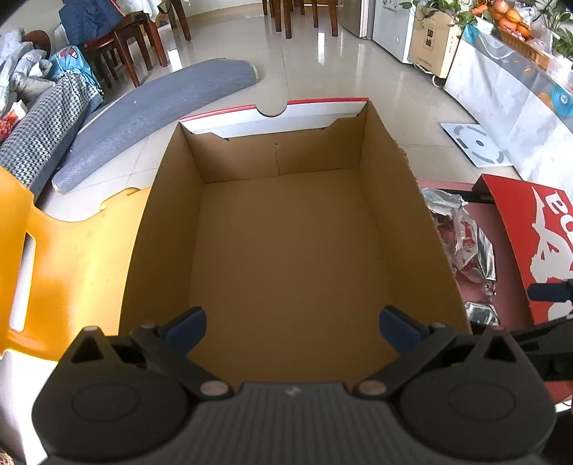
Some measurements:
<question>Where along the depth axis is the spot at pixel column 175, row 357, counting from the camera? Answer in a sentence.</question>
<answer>I'd estimate 0.071 meters.</answer>
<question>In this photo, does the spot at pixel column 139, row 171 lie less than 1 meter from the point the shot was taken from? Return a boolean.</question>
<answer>true</answer>
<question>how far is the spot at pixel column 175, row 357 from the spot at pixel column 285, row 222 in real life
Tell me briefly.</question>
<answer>Estimated: 0.262 meters.</answer>
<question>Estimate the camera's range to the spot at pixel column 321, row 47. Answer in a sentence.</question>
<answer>It's about 1.357 meters away.</answer>
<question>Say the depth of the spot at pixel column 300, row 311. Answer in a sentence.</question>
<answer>The camera is 0.268 meters from the spot at pixel column 300, row 311.</answer>
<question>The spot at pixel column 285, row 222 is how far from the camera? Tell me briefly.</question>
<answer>Approximately 0.324 meters.</answer>
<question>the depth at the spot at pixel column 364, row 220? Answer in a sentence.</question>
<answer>The spot at pixel column 364, row 220 sits about 0.318 meters away.</answer>
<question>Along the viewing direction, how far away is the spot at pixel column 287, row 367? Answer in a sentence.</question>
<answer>It's roughly 0.240 meters from the lens.</answer>
